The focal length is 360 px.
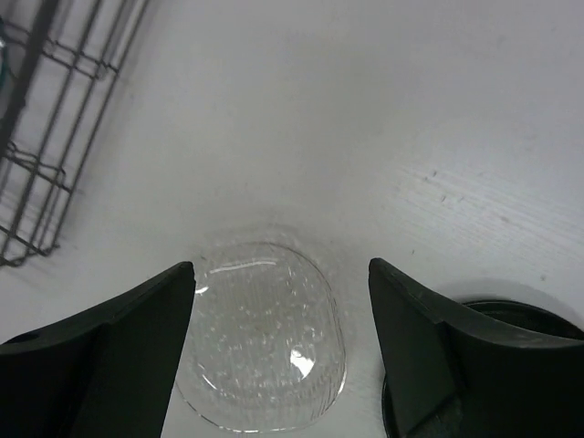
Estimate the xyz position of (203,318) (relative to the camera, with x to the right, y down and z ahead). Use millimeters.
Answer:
(-74, 80, 298)

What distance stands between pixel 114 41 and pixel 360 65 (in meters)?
0.220

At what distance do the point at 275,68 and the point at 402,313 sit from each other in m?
0.239

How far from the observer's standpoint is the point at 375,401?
265 mm

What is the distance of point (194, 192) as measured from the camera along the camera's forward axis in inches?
11.84

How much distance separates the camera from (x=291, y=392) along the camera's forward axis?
280 millimetres

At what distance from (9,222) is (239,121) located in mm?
252

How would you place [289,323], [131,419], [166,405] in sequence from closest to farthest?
[131,419], [166,405], [289,323]

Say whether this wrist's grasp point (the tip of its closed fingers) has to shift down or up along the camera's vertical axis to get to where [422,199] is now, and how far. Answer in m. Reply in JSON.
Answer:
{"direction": "up", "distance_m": 0.035}

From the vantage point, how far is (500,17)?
24.7 centimetres

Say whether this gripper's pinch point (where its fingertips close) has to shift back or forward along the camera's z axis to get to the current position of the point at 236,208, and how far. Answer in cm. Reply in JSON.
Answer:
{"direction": "forward", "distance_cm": 14.3}

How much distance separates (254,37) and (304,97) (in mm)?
66

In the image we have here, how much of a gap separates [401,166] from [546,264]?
0.117 metres

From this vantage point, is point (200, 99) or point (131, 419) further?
point (200, 99)

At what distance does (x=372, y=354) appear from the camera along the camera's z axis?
0.873ft

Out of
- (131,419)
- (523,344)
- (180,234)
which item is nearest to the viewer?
(523,344)

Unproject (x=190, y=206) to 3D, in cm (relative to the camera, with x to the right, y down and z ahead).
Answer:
(-8.7, -1.3, 30.2)

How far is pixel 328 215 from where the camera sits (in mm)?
274

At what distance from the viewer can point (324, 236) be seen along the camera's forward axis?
0.903ft

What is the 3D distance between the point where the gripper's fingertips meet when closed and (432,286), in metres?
0.152

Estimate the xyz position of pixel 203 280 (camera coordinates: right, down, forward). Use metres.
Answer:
(-0.074, 0.049, 0.298)

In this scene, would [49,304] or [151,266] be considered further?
[49,304]

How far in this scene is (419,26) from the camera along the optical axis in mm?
260

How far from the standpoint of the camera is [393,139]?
26.4cm

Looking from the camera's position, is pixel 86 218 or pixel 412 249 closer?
pixel 412 249

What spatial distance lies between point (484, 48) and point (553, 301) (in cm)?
17.9

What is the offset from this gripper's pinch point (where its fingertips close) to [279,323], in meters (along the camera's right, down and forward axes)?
(-0.006, 0.061, 0.134)
